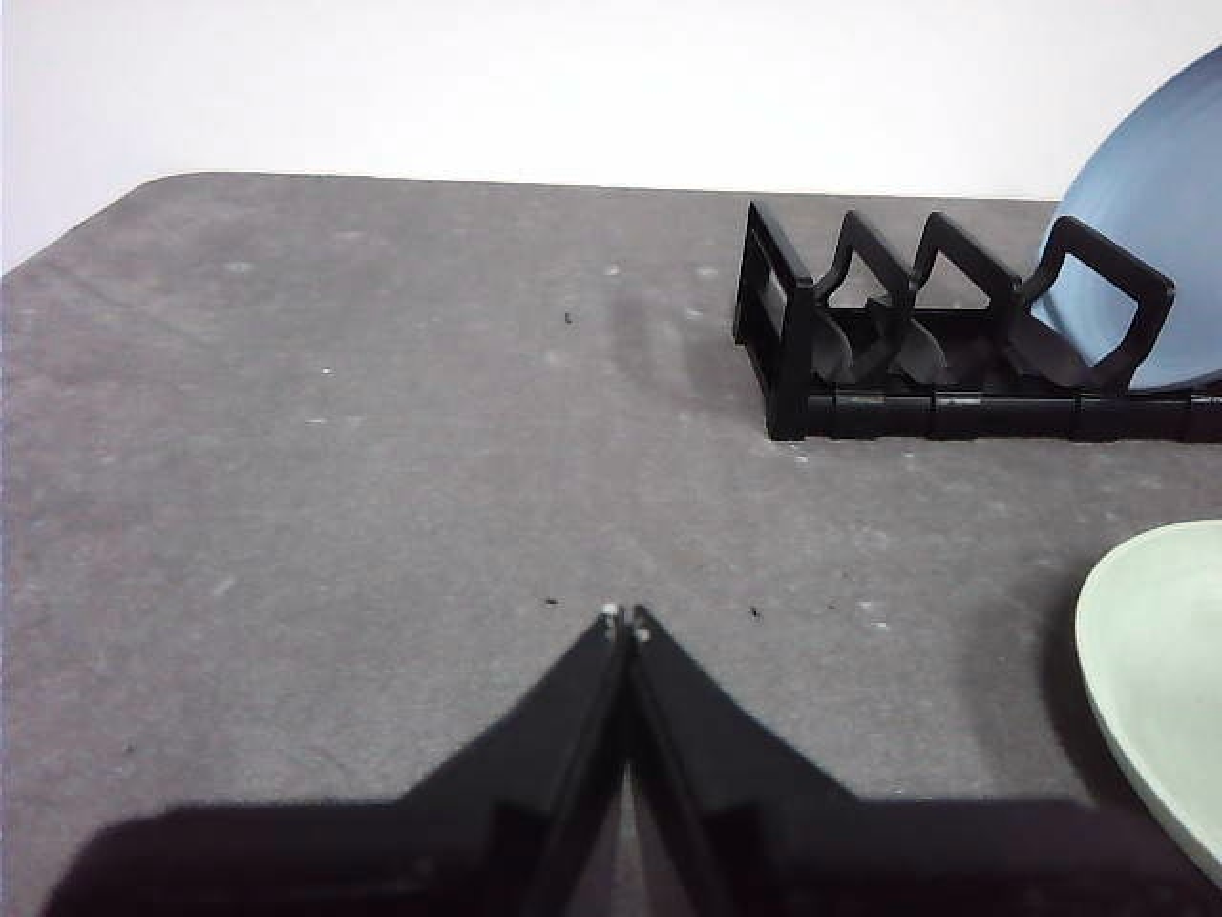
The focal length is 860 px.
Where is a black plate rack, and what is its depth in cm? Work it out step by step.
Pixel: (881, 367)
Endpoints: (977, 437), (978, 244)
Size in the image = sqrt((978 - 977)^2 + (437 - 244)^2) = 193 px
Physical size: about 9.4 cm
Depth = focal length * physical size / size in the image = 860 * 9.4 / 193 = 41.9 cm
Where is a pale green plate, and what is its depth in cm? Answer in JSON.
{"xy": [1152, 597], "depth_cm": 30.1}
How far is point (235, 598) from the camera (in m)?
0.296
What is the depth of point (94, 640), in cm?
27.6
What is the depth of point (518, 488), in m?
0.360
